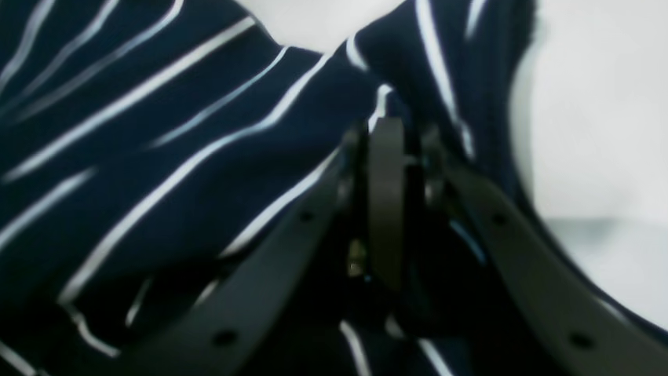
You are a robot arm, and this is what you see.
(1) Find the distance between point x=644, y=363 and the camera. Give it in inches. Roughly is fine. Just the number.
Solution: 2
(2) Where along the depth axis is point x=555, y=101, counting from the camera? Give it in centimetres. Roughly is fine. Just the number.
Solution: 14
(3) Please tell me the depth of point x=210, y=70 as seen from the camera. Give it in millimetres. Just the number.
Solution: 163
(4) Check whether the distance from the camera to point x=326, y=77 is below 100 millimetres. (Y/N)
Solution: N
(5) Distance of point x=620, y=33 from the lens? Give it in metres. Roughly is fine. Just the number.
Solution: 0.13
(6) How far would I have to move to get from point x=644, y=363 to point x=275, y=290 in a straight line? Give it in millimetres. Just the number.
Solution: 52
